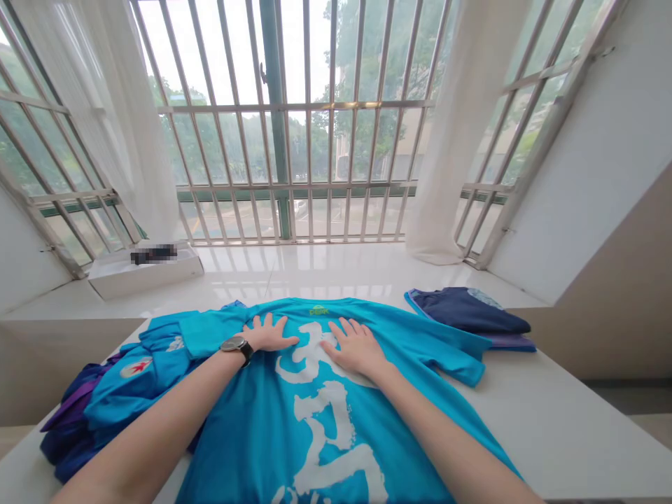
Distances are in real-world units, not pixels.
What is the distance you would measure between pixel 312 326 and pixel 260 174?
979 millimetres

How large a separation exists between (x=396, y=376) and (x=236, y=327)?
34.0cm

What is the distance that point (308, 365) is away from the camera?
16.55 inches

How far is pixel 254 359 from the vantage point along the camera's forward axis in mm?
409

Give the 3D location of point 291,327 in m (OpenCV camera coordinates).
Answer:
(-0.111, 0.243, 0.518)

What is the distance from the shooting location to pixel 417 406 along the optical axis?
32.5 centimetres

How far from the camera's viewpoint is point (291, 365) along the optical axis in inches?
16.37

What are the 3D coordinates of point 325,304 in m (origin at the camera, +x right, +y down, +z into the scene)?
(-0.033, 0.191, 0.606)

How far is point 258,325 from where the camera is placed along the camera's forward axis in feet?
1.629

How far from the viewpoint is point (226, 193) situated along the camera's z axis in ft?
3.478

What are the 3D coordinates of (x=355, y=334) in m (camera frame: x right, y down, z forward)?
(0.039, 0.244, 0.500)

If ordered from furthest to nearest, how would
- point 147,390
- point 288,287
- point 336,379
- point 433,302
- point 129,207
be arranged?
point 288,287, point 129,207, point 433,302, point 336,379, point 147,390

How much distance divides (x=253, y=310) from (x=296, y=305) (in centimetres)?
11.9

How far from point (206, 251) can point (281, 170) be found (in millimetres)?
786

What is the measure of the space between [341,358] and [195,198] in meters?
1.149

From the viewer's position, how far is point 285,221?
4.093ft

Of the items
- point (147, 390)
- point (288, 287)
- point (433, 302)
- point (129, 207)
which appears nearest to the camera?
point (147, 390)

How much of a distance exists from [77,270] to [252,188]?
0.928 meters

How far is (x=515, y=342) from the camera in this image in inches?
19.81

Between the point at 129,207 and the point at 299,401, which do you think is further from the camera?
the point at 129,207

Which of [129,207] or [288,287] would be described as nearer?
[129,207]

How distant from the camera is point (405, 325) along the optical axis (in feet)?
1.775
